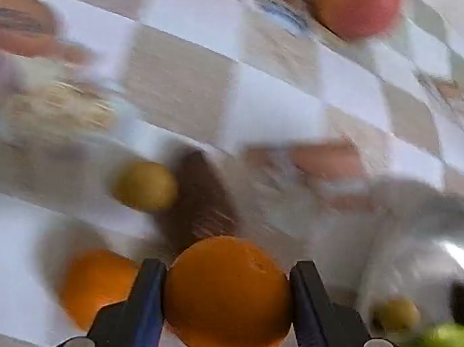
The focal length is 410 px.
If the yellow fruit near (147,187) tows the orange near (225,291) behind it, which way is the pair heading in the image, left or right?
left
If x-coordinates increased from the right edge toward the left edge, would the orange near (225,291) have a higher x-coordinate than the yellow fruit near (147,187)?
no
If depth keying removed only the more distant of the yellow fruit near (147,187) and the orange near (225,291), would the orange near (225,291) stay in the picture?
yes
